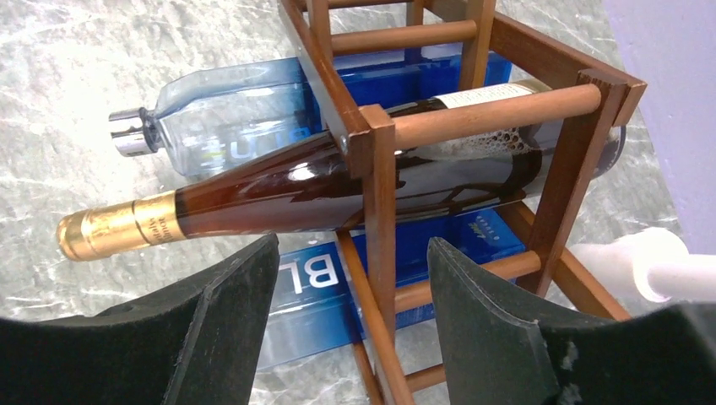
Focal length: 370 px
Would a hand coming straight in from the right edge of the frame pass the gold cap at <105, 231>'s horizontal position before reaching the wine bottle at <291, 191>'s? -> No
Turn this picture upside down. Is the gold cap at <105, 231> then on the left or right of the wine bottle at <291, 191>? -> Right
